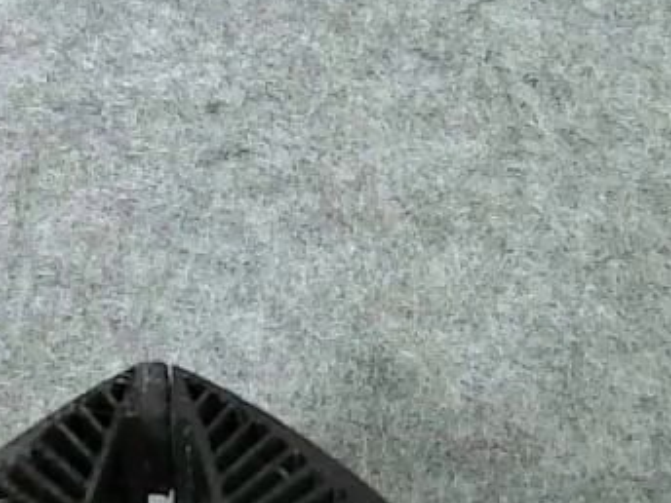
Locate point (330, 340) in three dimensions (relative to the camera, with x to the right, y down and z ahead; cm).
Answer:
(-0.1, 1.8, 17.9)

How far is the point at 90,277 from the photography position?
0.18 meters

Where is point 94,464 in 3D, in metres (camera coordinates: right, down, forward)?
(-0.029, 0.026, 0.105)

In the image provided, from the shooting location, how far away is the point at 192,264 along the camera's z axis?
0.605ft

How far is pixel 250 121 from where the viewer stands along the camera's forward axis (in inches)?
7.85

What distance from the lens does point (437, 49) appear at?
210 millimetres

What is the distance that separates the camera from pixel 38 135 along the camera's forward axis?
0.20 meters

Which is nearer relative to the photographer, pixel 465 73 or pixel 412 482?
pixel 412 482

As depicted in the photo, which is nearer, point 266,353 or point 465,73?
point 266,353

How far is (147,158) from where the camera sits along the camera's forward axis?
0.637ft

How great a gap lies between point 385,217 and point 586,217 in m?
0.04

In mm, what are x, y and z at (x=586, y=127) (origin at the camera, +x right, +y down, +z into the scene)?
(53, -27, 202)

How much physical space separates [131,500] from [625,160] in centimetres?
13.0

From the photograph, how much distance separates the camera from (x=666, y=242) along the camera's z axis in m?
0.19

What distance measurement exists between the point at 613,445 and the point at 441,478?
32 mm

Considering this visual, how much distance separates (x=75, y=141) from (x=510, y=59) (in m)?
0.10

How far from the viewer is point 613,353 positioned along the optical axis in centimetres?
18.0

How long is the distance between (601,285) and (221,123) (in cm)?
8.6

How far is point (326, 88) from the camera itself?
0.20 metres
